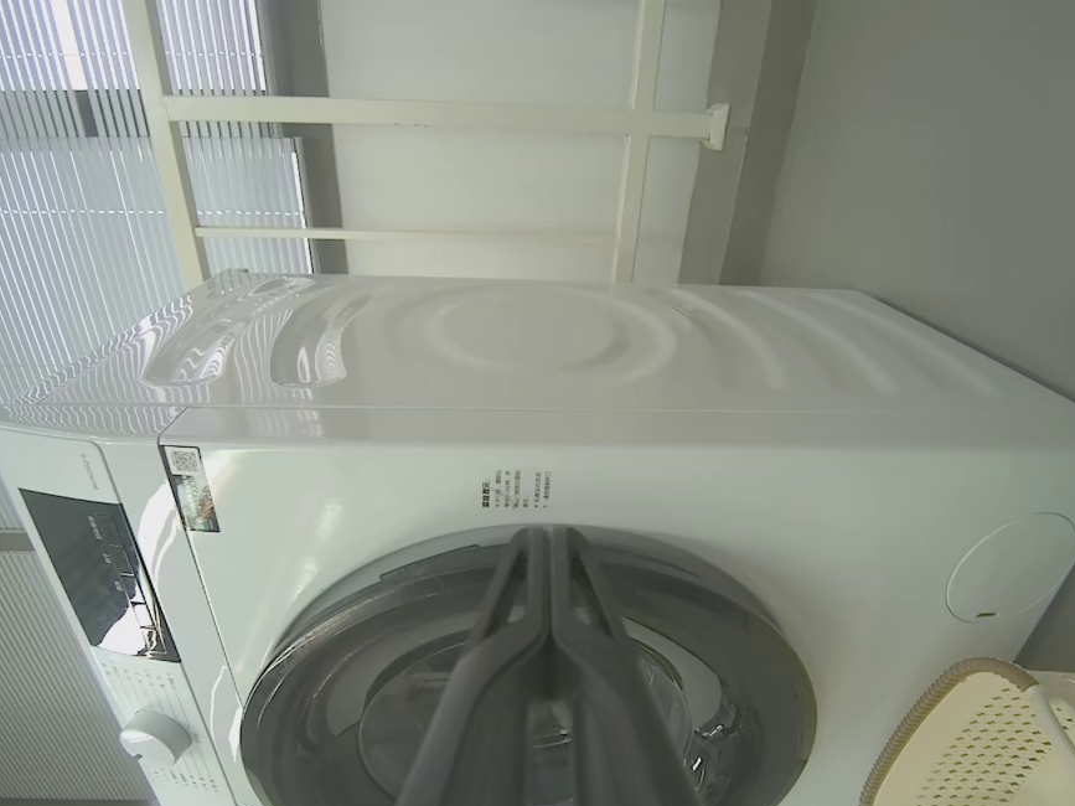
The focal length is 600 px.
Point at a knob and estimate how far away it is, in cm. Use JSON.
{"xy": [155, 739], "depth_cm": 50.4}
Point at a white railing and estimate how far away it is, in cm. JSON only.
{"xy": [635, 122], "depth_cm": 101.1}
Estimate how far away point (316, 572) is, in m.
0.427
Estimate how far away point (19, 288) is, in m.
1.128
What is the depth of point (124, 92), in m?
0.992
